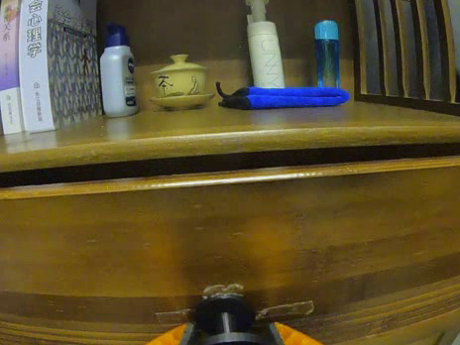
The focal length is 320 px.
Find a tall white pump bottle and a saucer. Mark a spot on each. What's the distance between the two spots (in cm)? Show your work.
Tall white pump bottle: pixel (264, 42), depth ≈ 39.4 cm
Saucer: pixel (181, 102), depth ≈ 38.4 cm
Difference in the image plane ≈ 14.9 cm
Depth difference = 39.4 − 38.4 = 1.0 cm
Straight-line distance = √(difference in the image plane² + depth difference²) = √(14.9² + 1.0²) = 14.9 cm
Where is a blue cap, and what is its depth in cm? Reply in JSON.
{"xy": [117, 36], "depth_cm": 34.2}
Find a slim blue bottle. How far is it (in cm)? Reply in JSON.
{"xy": [326, 54], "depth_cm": 40.1}
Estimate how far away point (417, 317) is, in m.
0.155
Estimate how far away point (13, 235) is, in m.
0.124
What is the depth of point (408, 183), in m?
0.127
